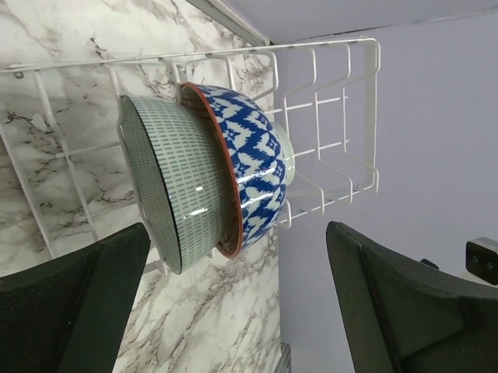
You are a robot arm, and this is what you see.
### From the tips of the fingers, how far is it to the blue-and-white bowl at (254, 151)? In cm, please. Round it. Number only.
4

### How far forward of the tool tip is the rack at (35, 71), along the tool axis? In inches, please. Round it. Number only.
4

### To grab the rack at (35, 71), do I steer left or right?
left

